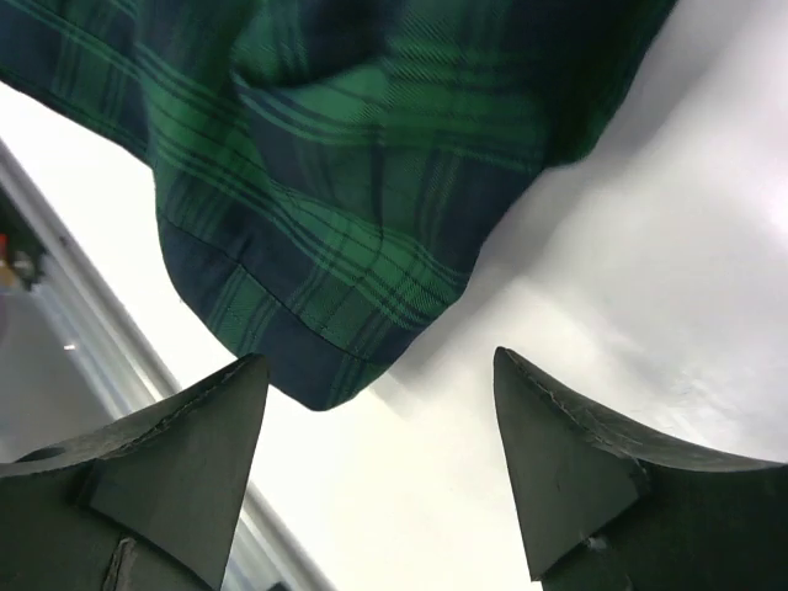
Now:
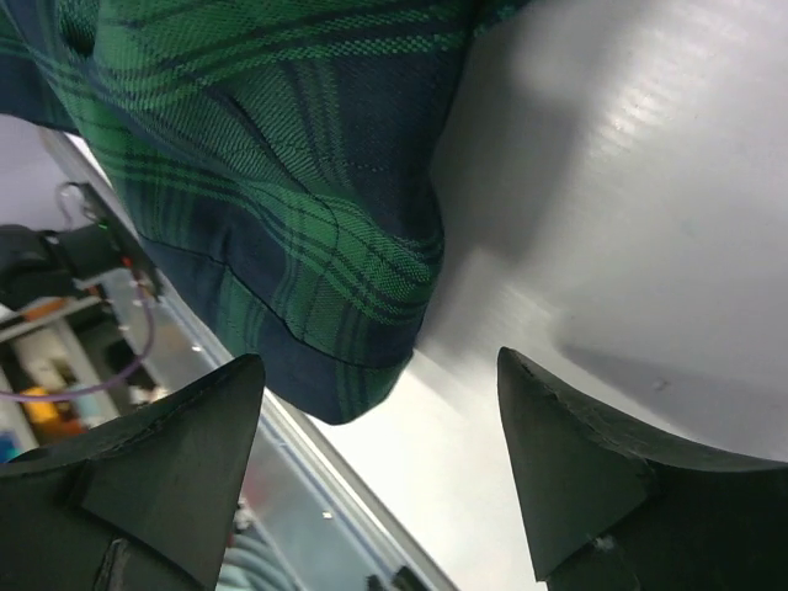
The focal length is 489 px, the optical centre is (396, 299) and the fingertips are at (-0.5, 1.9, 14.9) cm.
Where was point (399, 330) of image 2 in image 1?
[409, 335]
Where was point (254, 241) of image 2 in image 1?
[276, 250]
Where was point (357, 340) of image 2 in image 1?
[374, 339]
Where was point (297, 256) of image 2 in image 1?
[326, 268]
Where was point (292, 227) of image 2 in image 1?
[331, 245]
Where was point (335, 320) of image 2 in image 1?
[359, 321]
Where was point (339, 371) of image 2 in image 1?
[344, 362]
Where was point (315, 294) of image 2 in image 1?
[343, 300]
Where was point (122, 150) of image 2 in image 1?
[189, 148]
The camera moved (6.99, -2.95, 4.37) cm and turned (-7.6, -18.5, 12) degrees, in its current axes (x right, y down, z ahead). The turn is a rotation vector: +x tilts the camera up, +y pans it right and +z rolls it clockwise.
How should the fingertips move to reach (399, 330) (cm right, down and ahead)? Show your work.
In image 1: (409, 335)
Lens distortion: small
Corrected for the turn = (409, 335) rotated by (7.6, 18.5, -12) degrees = (574, 249)
Parallax in x = 574 − 399 = 175 px
Pixels from centre = 574 − 396 = 178 px
Depth = (focal length × move right − pixels from centre × move ahead) / parallax = (489 × 6.99 − 178 × 4.37) / 175 = (3418.11 − 777.86) / 175 = 2640.25 / 175 = 15.1 cm
Right of the camera = (x − centre x) × depth / focal length = (399 − 396) × 15.1 / 489 = 0.1 cm
Down from the camera = (y − centre y) × depth / focal length = (330 − 299) × 15.1 / 489 = 1.0 cm
Offset = (right, down, depth) − fingertips = (0.1, 1.0, 15.1) − (-0.5, 1.9, 14.9) = (0.6, -0.9, 0.2) cm
Between the fingers? maybe
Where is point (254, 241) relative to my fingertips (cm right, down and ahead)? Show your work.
In image 1: (276, 250)
Lens distortion: small
Corrected for the turn = (276, 250) rotated by (7.6, 18.5, -12) degrees = (420, 195)
Parallax in x = 420 − 254 = 166 px
Pixels from centre = 420 − 396 = 24 px
Depth = (focal length × move right − pixels from centre × move ahead) / parallax = (489 × 6.99 − 24 × 4.37) / 166 = (3418.11 − 104.88) / 166 = 3313.23 / 166 = 20.0 cm
Right of the camera = (x − centre x) × depth / focal length = (254 − 396) × 20.0 / 489 = -5.8 cm
Down from the camera = (y − centre y) × depth / focal length = (241 − 299) × 20.0 / 489 = -2.4 cm
Offset = (right, down, depth) − fingertips = (-5.8, -2.4, 20.0) − (-0.5, 1.9, 14.9) = (-5.3, -4.3, 5.1) cm
Between the fingers? no
